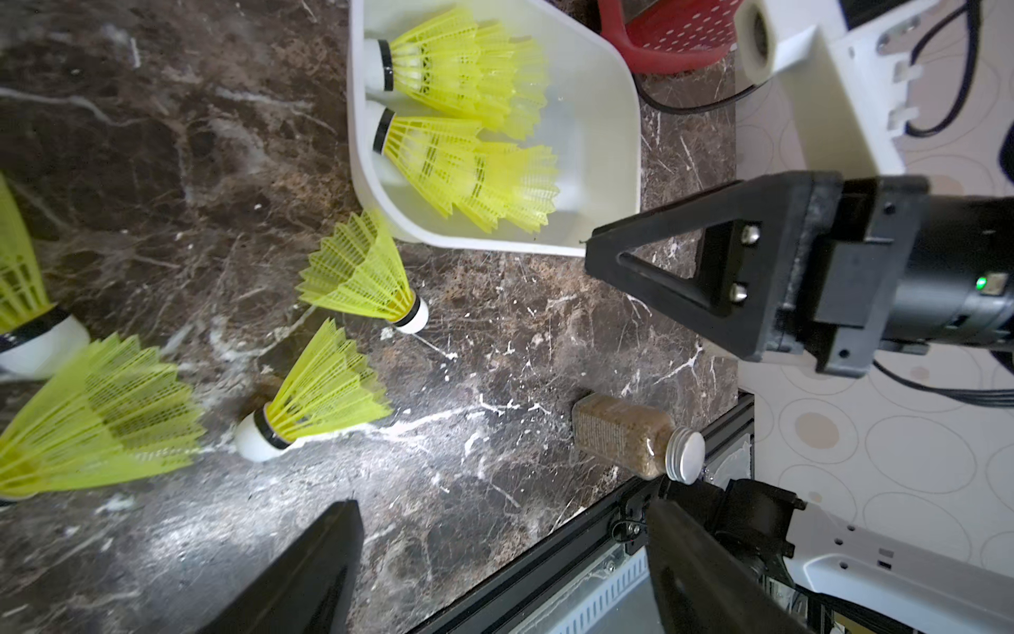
please estimate depth for the spice jar Answer: 0.317 metres.
Tell me how wide the spice jar is. Answer: 0.057 metres.
